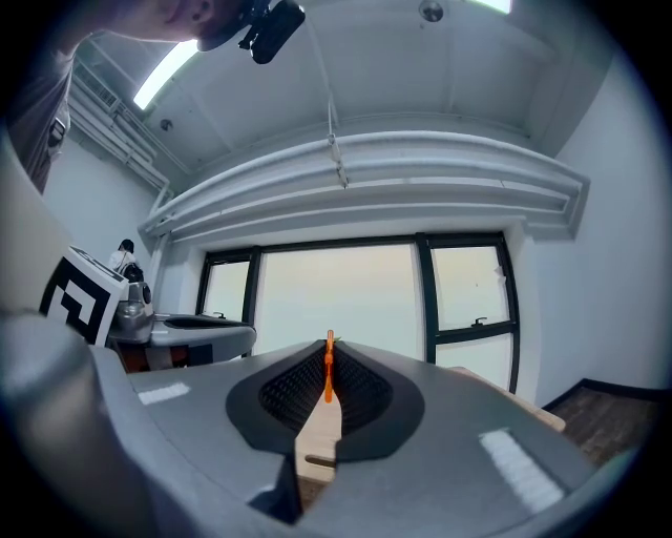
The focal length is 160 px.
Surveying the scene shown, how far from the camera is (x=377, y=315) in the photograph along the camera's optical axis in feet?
4.138

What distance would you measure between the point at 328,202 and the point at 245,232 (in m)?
0.862

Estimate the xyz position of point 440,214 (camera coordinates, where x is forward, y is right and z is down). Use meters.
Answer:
(1.044, 0.789, -0.392)

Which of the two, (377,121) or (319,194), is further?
(377,121)

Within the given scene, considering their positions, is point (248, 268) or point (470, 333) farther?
point (248, 268)

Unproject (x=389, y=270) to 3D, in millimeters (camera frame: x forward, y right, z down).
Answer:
(1343, 463, 33)

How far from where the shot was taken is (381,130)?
1319 millimetres

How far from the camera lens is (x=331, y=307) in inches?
53.85

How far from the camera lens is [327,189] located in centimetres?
116.8

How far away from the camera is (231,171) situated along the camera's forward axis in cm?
92.5

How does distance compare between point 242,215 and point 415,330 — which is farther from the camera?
point 242,215

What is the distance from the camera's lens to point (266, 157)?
864 millimetres

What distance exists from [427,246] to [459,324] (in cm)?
70.3

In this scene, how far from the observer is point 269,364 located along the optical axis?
71 millimetres

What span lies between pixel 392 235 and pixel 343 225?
47.2cm

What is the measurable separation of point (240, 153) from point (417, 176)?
228.1 centimetres

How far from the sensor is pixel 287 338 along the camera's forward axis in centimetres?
138.0

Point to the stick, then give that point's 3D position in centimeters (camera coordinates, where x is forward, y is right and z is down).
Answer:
(328, 371), at (9.6, -0.5, 7.0)
